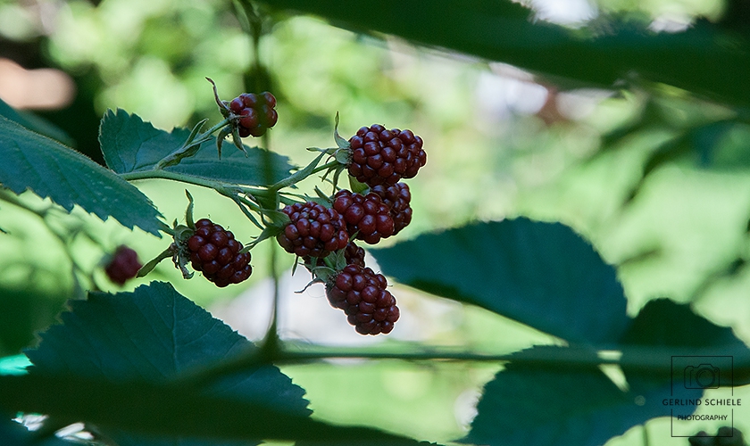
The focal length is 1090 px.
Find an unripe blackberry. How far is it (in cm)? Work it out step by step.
Pixel: (385, 155)
Endpoints: (351, 158), (426, 153)
Span in the image = sqrt((426 - 351)**2 + (158 - 153)**2) = 75 px
Physical span ~ 1.7 cm
Depth = focal length * physical span / span in the image = 1090 * 1.7 / 75 = 24.7 cm
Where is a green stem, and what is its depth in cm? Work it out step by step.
Pixel: (190, 146)
Endpoints: (157, 169), (230, 119)
Span in the image = sqrt((230 - 157)**2 + (169 - 119)**2) = 88 px
Physical span ~ 2.0 cm
Depth = focal length * physical span / span in the image = 1090 * 2.0 / 88 = 24.8 cm
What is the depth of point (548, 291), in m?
0.345
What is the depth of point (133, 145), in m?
0.266
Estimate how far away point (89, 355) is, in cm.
22.5
